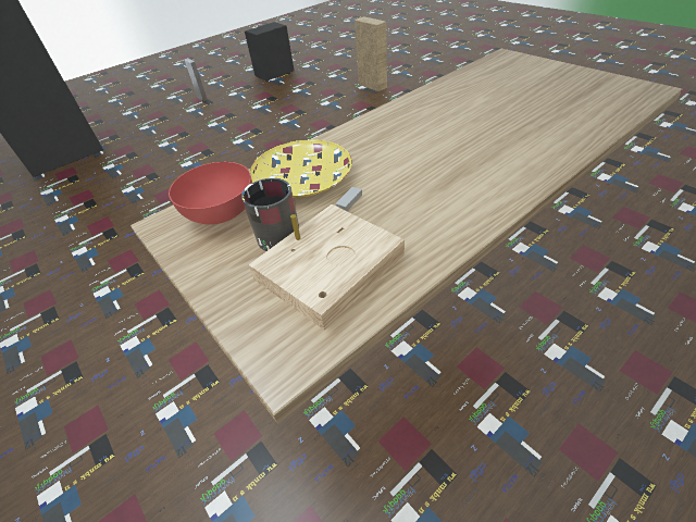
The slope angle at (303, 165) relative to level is 0°.
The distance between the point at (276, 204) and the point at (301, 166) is 11.6 inches.
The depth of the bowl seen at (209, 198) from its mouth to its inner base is 2.7 inches.
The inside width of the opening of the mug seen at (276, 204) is 3.1 inches.
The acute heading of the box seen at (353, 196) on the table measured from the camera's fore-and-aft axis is 36°.
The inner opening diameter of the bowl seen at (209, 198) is 6.1 inches.
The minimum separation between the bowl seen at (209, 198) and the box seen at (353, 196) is 6.6 inches.
